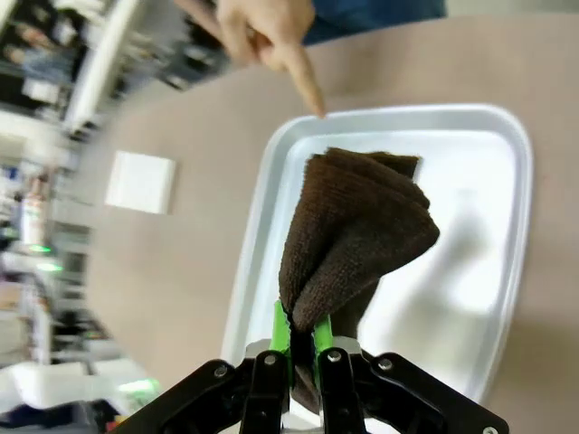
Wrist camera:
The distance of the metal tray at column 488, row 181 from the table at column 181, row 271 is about 18.8 inches.
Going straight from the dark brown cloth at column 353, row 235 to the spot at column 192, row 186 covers 18.9 inches.
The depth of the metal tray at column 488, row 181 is 9.9 inches.
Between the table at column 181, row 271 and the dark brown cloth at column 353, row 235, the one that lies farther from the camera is the table.
